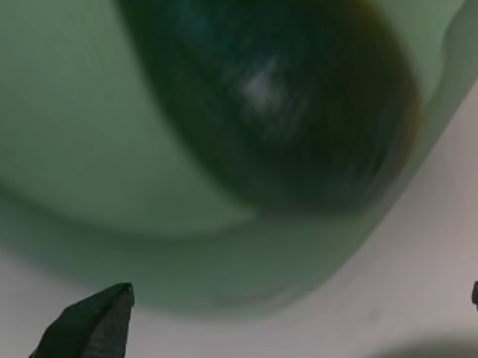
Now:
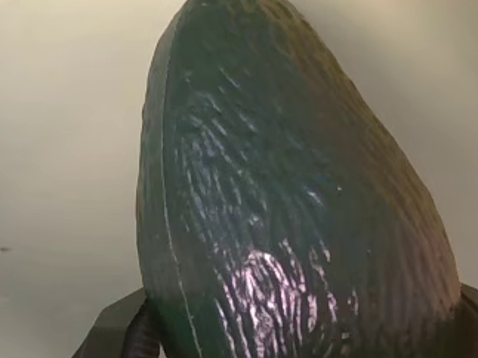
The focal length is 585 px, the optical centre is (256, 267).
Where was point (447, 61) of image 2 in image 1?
out of view
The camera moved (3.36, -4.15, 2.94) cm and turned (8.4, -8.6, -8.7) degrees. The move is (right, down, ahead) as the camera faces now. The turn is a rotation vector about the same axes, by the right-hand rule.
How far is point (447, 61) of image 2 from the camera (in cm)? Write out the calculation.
Match in image 1: out of view, so can't triangulate
Depth by eye ~ 14.9 cm
